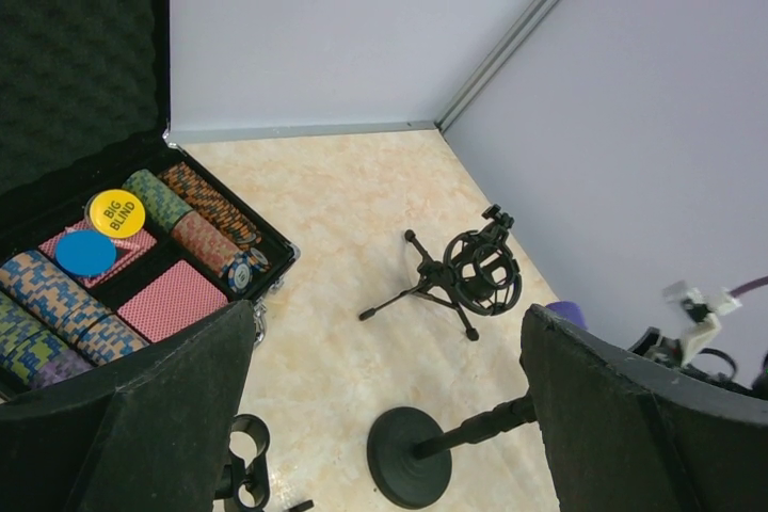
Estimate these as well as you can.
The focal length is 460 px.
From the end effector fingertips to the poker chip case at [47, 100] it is 41.8 cm.
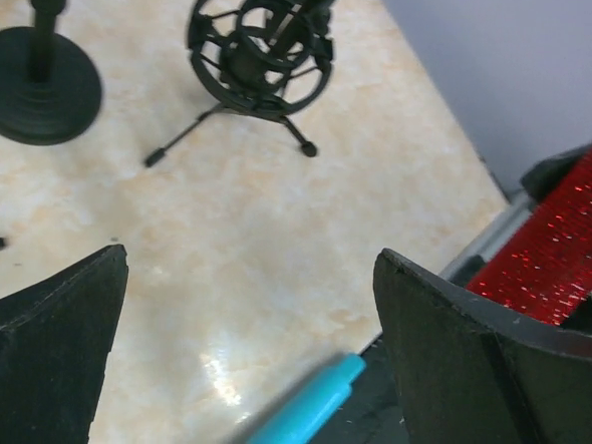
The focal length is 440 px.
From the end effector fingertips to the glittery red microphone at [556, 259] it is 13.1 cm.
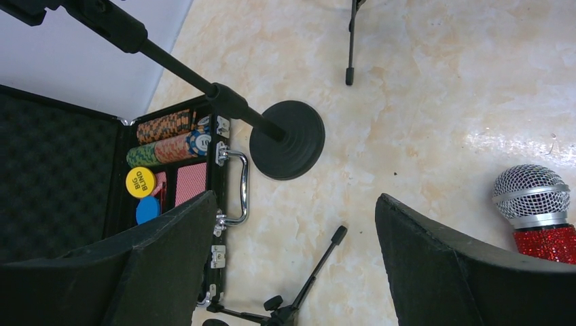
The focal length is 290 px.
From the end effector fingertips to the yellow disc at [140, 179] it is 40.8 cm.
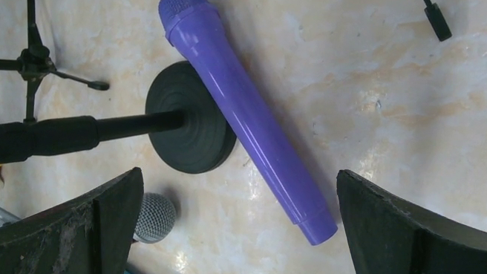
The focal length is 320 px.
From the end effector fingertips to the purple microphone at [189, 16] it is 15.6 cm.
